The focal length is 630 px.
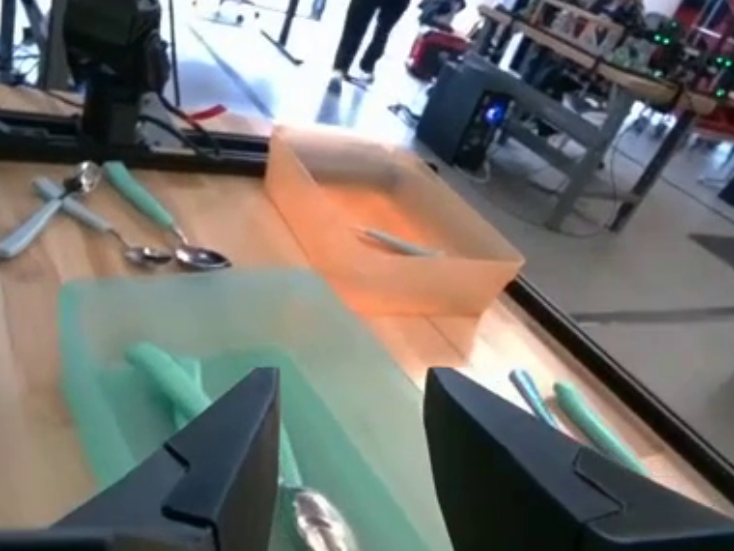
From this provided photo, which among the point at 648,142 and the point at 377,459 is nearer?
the point at 377,459

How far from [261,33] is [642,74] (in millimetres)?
2854

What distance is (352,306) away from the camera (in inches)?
21.74

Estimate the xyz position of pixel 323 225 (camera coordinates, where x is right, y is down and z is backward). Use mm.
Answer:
(-41, -45, -576)

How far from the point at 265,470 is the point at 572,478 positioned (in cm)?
3.9

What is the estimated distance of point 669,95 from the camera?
3.306 meters

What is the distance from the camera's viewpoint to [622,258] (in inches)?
136.68

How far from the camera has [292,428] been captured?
1.339 ft

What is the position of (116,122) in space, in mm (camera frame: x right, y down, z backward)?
(-247, -150, -601)

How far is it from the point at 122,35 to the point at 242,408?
1.769 ft

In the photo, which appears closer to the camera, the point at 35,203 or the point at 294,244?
the point at 35,203

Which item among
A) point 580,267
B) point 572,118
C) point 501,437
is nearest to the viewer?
point 501,437

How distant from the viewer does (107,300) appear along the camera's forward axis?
0.372 meters

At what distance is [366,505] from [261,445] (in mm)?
319

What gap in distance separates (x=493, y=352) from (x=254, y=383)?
0.506 meters

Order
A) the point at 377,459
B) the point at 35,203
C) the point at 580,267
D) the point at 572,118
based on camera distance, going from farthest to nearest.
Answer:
the point at 572,118 → the point at 580,267 → the point at 35,203 → the point at 377,459

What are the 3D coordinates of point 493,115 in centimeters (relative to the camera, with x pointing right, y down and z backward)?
(72.9, -93.8, -380.9)

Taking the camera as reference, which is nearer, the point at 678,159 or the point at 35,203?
the point at 35,203

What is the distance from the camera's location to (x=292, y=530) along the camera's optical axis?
0.337 meters

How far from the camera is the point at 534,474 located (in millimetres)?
69

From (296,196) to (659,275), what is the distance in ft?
10.688

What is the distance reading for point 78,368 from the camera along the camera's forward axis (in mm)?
359

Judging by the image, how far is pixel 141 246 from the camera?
520mm
